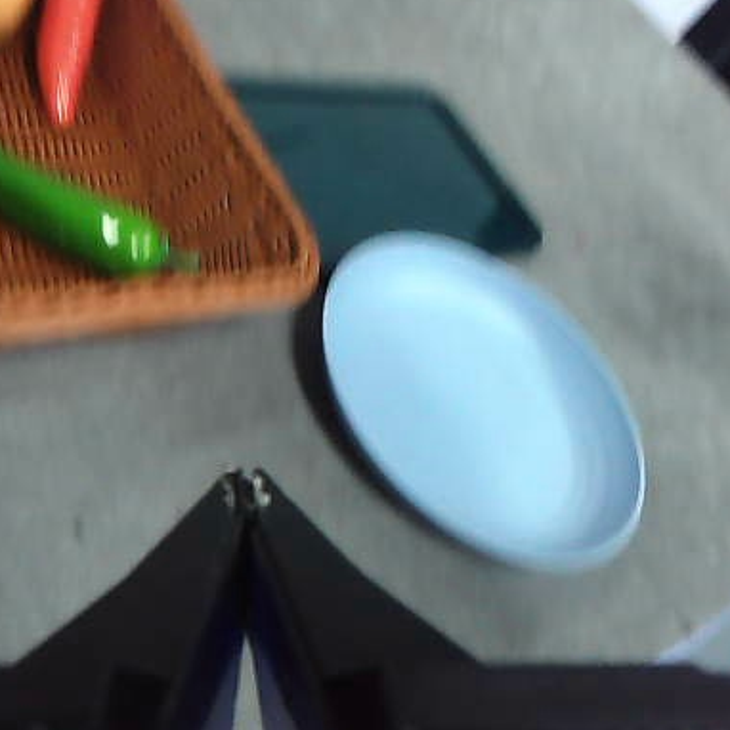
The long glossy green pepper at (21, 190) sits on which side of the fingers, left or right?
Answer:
left
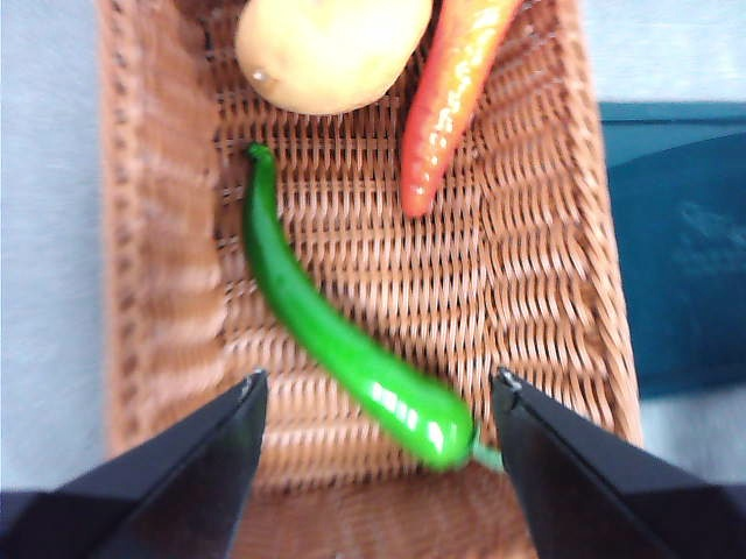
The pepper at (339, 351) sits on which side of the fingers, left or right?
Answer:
left
